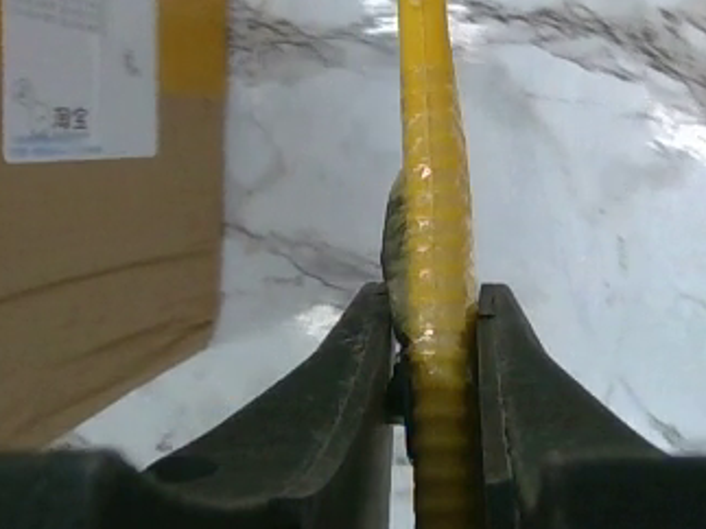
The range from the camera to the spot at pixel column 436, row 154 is 13.4 cm.
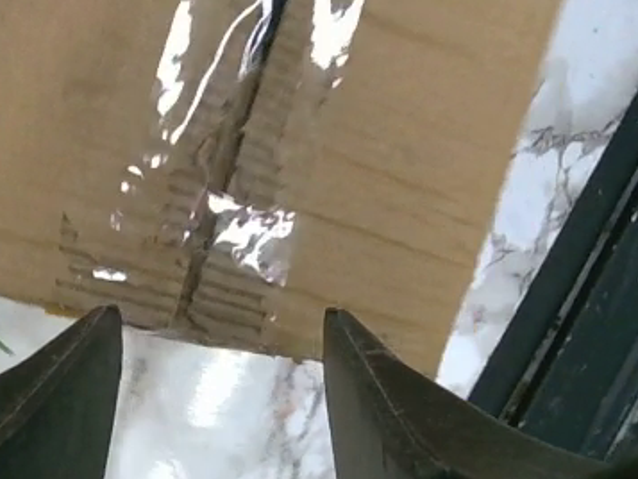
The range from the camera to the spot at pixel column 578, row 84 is 40.8 cm.
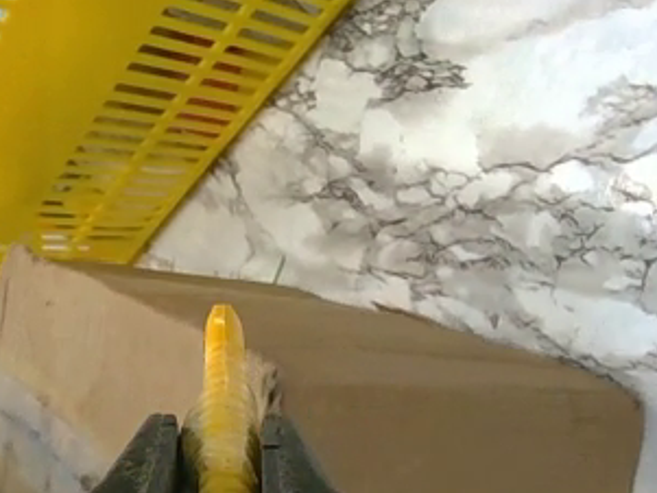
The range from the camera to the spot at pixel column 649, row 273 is 34.5 cm.
